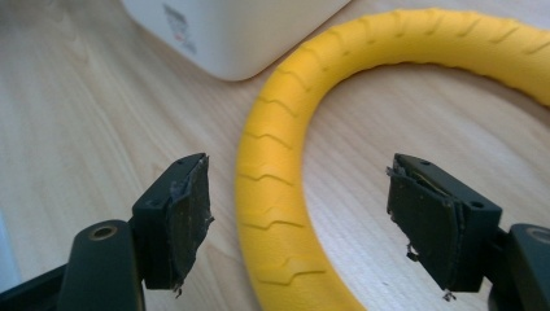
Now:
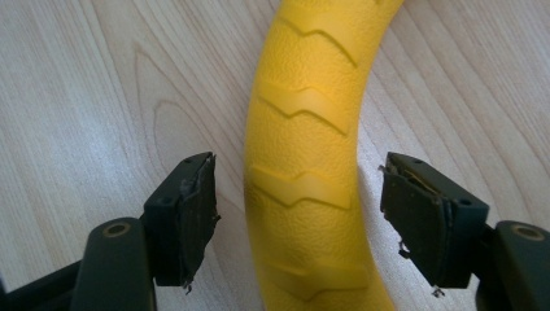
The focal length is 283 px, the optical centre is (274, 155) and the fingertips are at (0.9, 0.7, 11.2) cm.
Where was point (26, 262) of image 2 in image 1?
out of view
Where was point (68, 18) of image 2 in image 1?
[108, 156]
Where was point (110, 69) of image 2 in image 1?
[137, 182]
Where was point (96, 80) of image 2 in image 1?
[127, 191]
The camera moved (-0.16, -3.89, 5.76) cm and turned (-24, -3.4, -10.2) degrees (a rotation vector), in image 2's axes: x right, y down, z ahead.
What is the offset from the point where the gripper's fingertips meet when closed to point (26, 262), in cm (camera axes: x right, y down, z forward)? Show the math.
In image 1: out of view, so can't triangulate
Depth ≈ 12.8 cm
Right of the camera = (x - centre x) * depth / focal length = (26 - 274) * 12.8 / 283 = -11.2 cm
Down from the camera = (y - centre y) * depth / focal length = (262 - 155) * 12.8 / 283 = 4.8 cm
Offset = (right, down, depth) - fingertips = (-11.2, 4.8, 12.8) - (0.9, 0.7, 11.2) = (-12.1, 4.1, 1.6) cm
Would closing now pinch that exact spot? no
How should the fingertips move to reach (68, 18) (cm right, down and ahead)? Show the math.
In image 1: (108, 156)
Lens distortion: small
Without the rotation = (108, 156) rotated by (24, 3.4, 10.2) degrees = (126, 1)
Parallax in x = 126 - 68 = 58 px
Pixels from centre = 126 - 274 = -148 px
Depth = (focal length * move right - pixels from centre * move ahead) / parallax = (283 * (-0.16) - (-148) * 5.76) / 58 = (-45.28 - (-852.48)) / 58 = 807.2 / 58 = 13.9 cm
Right of the camera ≈ -10.3 cm
Down from the camera ≈ -6.8 cm
Offset = (right, down, depth) - fingertips = (-10.3, -6.8, 13.9) - (0.9, 0.7, 11.2) = (-11.2, -7.5, 2.7) cm
Would closing now pinch that exact spot? no
